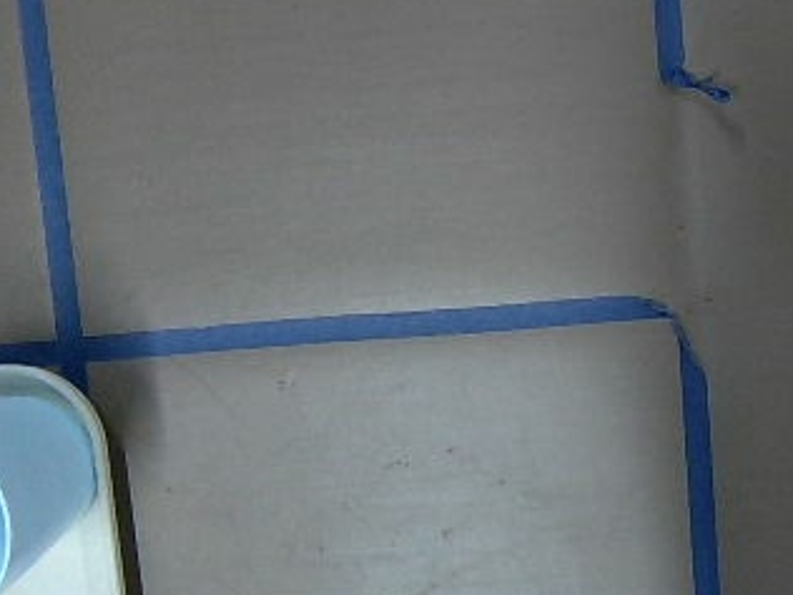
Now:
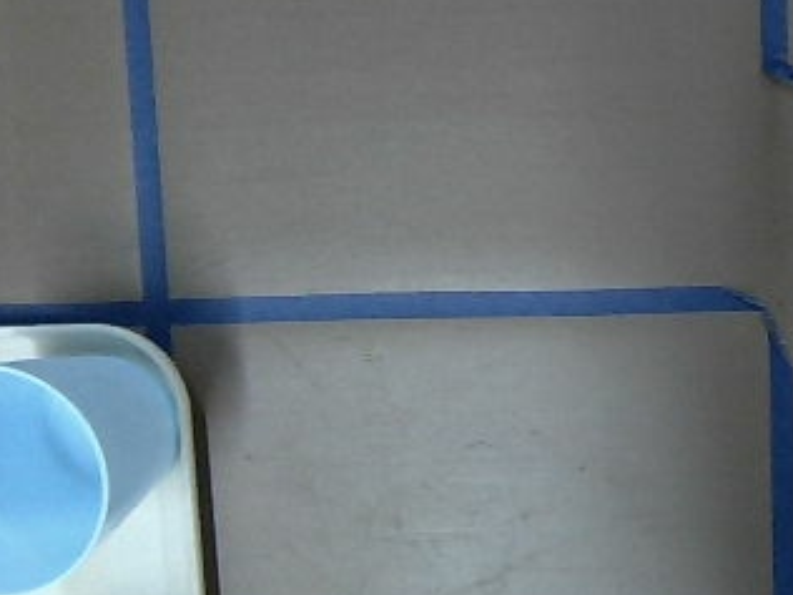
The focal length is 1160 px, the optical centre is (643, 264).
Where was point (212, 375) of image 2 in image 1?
[128, 410]
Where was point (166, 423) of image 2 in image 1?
[84, 460]
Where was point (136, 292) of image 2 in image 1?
[49, 331]
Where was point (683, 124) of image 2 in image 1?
[583, 136]
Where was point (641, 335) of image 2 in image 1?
[552, 347]
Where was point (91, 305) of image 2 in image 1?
[5, 345]
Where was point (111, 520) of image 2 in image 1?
[21, 559]
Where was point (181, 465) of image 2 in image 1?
[100, 501]
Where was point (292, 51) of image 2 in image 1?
[191, 83]
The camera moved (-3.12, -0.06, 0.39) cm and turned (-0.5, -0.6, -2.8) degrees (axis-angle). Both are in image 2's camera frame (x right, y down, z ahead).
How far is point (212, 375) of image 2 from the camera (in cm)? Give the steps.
Match in image 1: (128, 410)
Lens distortion: small
With the camera's turn undone = (128, 410) rotated by (0.5, 0.6, 2.8) degrees = (137, 374)
Shift in x = 137 - 212 = -75 px
Pixels from centre = 137 - 643 = -506 px
Depth = (focal length * move right - pixels from centre * move ahead) / shift = (1160 * (-3.12) - (-506) * 0.39) / (-75) = (-3619.2 - (-197.34)) / (-75) = -3421.86 / (-75) = 45.6 cm
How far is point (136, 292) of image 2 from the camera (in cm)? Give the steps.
Match in image 1: (49, 331)
Lens distortion: small
With the camera's turn undone = (49, 331) rotated by (0.5, 0.6, 2.8) degrees = (62, 292)
Shift in x = 62 - 136 = -74 px
Pixels from centre = 62 - 643 = -581 px
Depth = (focal length * move right - pixels from centre * move ahead) / shift = (1160 * (-3.12) - (-581) * 0.39) / (-74) = (-3619.2 - (-226.59)) / (-74) = -3392.61 / (-74) = 45.8 cm
